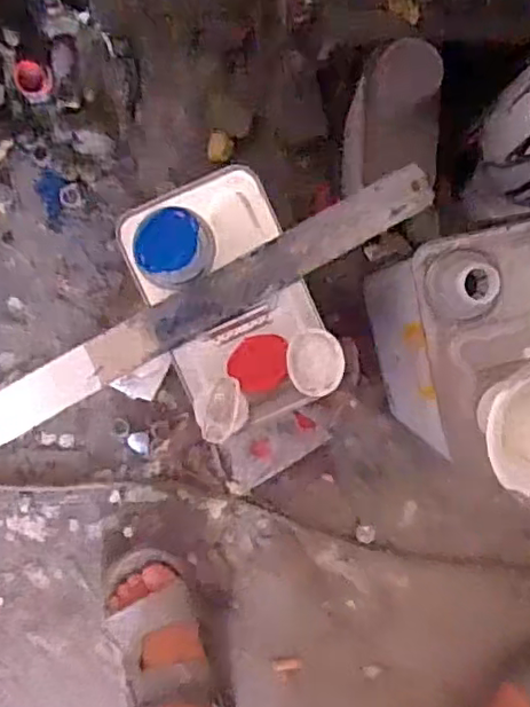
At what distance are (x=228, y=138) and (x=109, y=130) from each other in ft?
0.399

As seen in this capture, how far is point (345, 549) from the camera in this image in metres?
0.770

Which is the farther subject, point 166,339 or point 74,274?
point 74,274

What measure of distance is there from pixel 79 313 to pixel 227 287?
315 millimetres

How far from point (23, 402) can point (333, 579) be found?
1.462 ft

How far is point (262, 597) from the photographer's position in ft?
2.541

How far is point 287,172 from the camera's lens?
28.94 inches

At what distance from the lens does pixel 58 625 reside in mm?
766

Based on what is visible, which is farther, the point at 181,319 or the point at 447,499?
the point at 447,499

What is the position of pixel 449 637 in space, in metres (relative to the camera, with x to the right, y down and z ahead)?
(0.214, 0.330, 0.768)

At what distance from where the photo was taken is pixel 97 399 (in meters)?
0.735

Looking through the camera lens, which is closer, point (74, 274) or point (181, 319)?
point (181, 319)

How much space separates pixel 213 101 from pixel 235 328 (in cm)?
33.9

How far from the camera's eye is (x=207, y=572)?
0.754 m

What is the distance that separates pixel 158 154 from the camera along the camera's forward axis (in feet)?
2.396

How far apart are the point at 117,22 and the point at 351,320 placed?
38.1 cm

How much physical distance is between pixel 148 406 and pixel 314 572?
0.269 metres

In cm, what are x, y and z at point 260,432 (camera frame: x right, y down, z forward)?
(-0.5, 8.5, 72.9)

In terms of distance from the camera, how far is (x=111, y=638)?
2.358ft

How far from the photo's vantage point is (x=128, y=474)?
74.7 centimetres

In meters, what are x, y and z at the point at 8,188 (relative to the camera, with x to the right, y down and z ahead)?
(-0.263, -0.168, 0.728)
